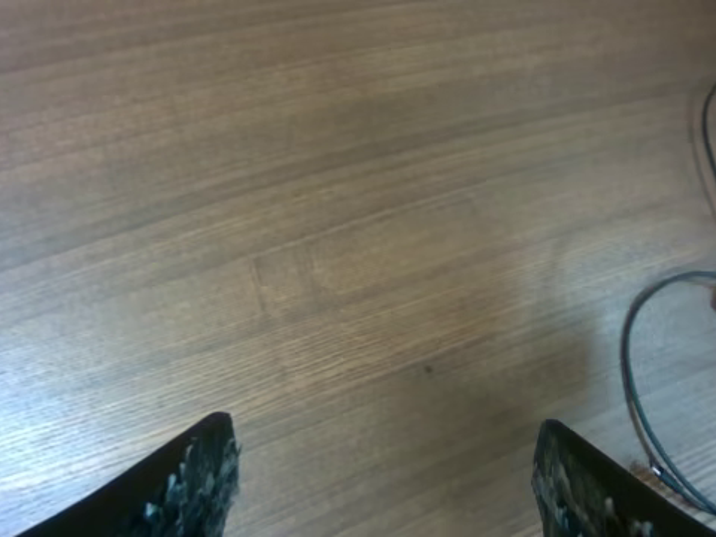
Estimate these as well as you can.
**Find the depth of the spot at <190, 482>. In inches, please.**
Estimated at 3.0 in.

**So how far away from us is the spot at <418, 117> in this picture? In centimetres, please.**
Maybe 38.4 cm.

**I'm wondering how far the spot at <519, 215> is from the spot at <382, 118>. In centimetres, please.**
Approximately 13.2 cm.

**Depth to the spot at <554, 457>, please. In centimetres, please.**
The spot at <554, 457> sits about 8.4 cm away.

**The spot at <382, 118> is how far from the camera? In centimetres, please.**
I'd say 37.9 cm.

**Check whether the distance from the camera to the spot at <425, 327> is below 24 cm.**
No

